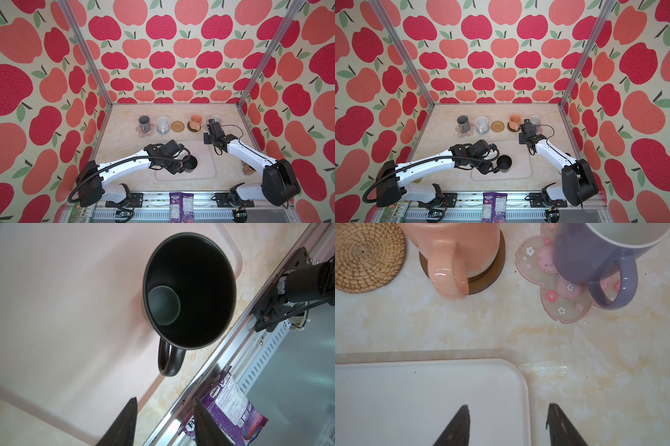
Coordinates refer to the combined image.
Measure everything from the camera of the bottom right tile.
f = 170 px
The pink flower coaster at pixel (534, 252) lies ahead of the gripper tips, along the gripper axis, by 178 millimetres.
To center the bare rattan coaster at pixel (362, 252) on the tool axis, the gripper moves 190 millimetres left and 64 millimetres up.
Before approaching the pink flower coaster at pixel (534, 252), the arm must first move 34 millimetres right and 63 millimetres up.
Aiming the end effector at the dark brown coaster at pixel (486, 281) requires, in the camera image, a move up.
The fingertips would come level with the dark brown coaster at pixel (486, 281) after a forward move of 142 millimetres.
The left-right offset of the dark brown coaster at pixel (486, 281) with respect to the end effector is 26 millimetres left.
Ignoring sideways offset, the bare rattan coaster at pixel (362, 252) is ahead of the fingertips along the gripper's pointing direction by 168 millimetres.
